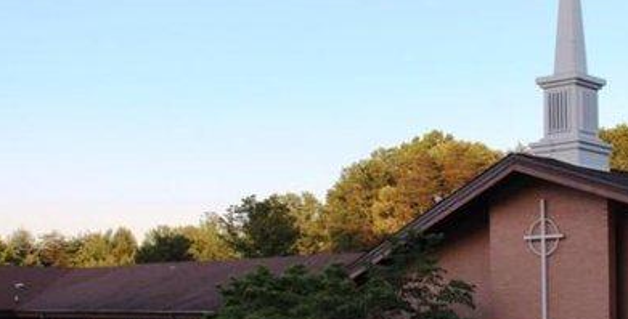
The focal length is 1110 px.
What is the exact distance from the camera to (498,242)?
22935 mm

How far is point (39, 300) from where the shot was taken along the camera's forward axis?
4682 centimetres

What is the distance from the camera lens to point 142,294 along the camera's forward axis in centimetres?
4218

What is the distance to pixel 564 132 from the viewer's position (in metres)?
24.2

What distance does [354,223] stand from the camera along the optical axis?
256ft

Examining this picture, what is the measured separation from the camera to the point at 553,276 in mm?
21760

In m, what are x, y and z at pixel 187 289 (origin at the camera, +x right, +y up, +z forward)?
(-4.64, -4.76, 40.82)

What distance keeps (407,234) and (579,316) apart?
3.96 m

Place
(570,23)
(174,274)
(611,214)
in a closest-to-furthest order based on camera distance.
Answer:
(611,214), (570,23), (174,274)

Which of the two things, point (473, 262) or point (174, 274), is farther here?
point (174, 274)

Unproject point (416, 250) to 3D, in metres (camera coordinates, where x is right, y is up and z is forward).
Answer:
(2.12, -1.89, 22.97)

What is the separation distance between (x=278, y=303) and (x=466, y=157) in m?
51.4

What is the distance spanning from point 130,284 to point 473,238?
23363mm

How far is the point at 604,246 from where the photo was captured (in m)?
21.0

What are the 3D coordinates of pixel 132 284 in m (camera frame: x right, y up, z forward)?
(-7.26, -5.01, 44.62)

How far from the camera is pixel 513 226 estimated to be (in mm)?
22650

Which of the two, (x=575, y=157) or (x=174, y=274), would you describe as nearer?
(x=575, y=157)

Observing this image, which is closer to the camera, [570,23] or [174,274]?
[570,23]

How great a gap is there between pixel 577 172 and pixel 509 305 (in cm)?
329

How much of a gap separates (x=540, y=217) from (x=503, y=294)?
1824 millimetres

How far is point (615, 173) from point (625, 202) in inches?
109

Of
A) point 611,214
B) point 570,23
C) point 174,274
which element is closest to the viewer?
point 611,214

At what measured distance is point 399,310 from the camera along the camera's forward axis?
2266 centimetres
